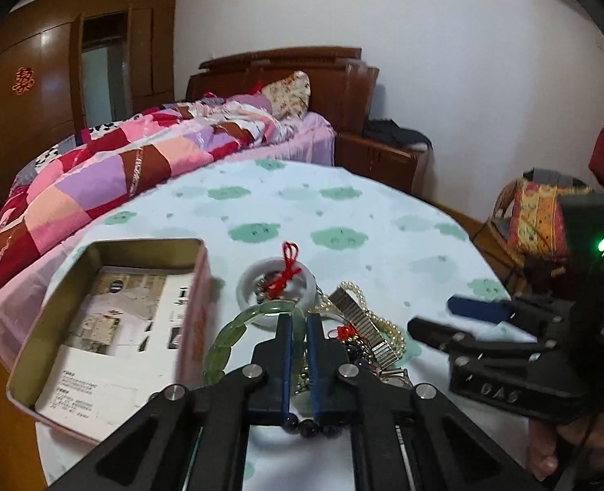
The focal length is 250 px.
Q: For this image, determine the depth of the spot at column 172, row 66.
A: 242.5cm
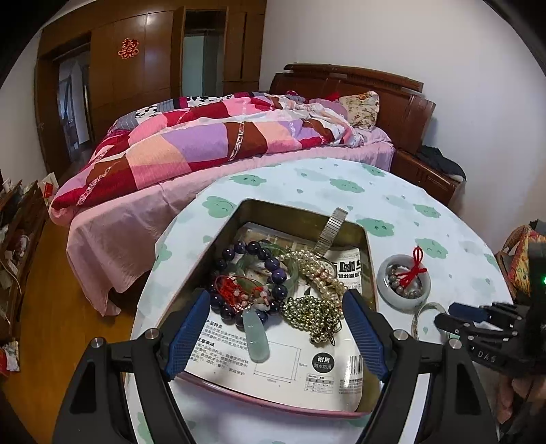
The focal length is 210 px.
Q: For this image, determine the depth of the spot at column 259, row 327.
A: 15.4cm
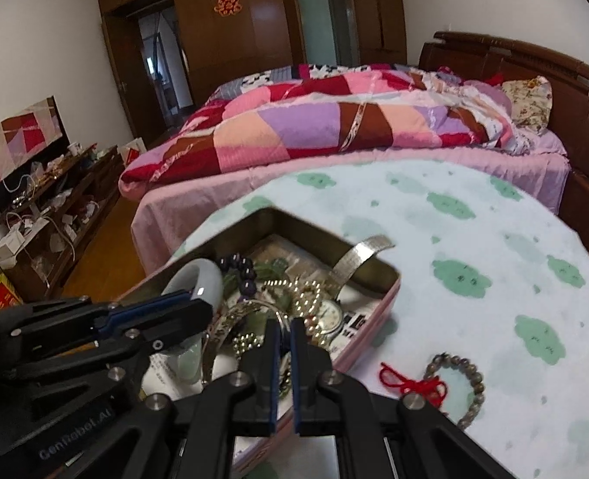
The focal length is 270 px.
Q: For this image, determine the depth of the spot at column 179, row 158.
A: 76.6cm
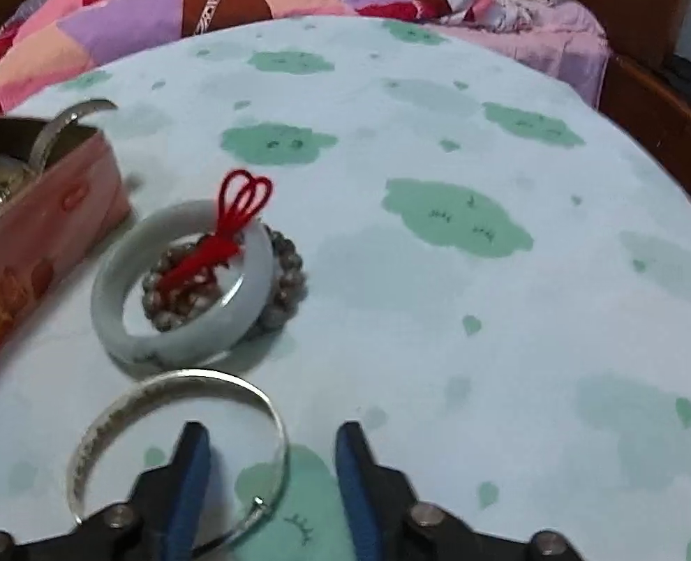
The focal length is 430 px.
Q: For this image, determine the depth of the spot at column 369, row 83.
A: 28.1cm
